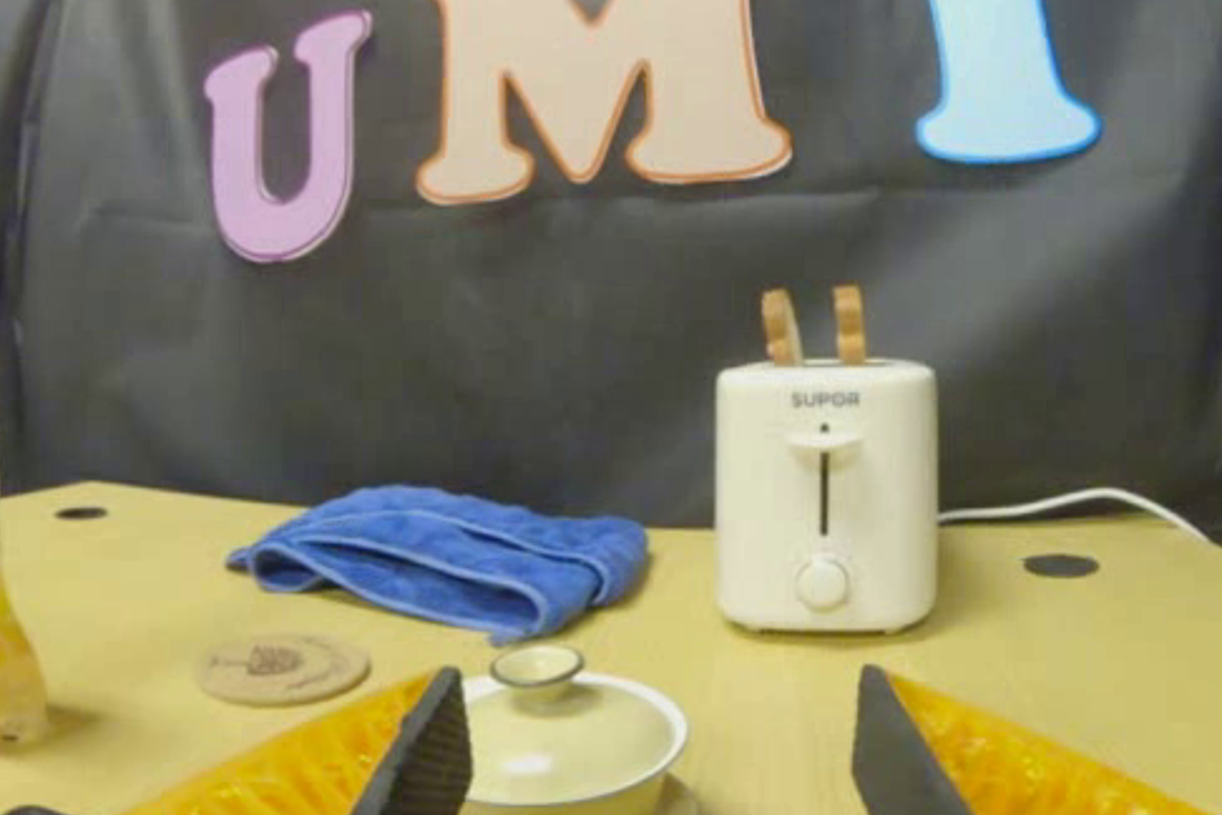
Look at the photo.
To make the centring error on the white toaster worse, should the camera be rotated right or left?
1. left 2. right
1.
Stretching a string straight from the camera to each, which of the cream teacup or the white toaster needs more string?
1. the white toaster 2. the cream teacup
1.
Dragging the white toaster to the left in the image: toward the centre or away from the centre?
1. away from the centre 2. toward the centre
2.
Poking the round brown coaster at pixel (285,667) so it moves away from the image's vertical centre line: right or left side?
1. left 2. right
2.
